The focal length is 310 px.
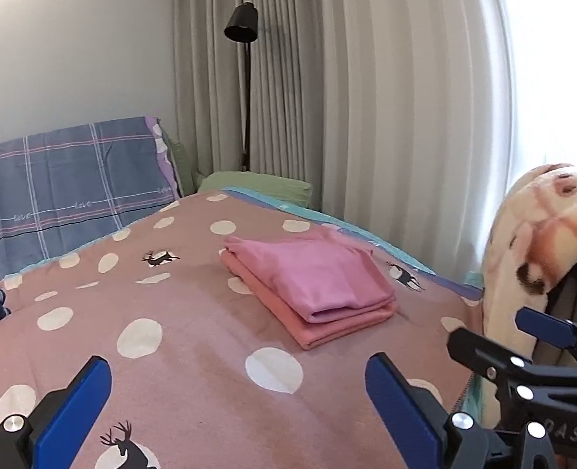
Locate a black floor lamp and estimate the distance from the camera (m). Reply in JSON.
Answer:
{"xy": [241, 24], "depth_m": 0.915}

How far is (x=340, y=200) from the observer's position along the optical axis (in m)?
1.187

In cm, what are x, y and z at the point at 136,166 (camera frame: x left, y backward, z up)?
(63.1, -117.3, 30.3)

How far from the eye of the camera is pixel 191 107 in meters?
1.499

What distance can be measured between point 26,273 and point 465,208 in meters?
1.395

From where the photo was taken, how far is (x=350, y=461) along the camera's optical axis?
0.225 meters

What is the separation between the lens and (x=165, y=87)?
1466 millimetres

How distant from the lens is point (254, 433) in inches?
9.85

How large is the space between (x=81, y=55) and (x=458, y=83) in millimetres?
1563

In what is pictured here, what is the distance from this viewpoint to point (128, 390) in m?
0.278

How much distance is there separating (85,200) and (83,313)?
0.767 m

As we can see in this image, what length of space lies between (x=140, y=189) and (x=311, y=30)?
945 mm

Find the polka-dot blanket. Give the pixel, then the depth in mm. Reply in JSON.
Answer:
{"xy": [193, 370], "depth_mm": 316}

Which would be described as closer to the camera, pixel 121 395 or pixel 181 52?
pixel 121 395

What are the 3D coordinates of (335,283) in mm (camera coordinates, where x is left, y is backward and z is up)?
(-68, -434, -69)

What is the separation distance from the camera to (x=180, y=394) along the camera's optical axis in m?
0.284

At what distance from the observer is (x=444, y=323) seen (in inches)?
17.76

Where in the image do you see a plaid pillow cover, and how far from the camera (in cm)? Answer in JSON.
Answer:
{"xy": [19, 208], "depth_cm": 78.0}

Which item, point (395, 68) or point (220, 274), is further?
point (395, 68)

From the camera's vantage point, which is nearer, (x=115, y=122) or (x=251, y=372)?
(x=251, y=372)
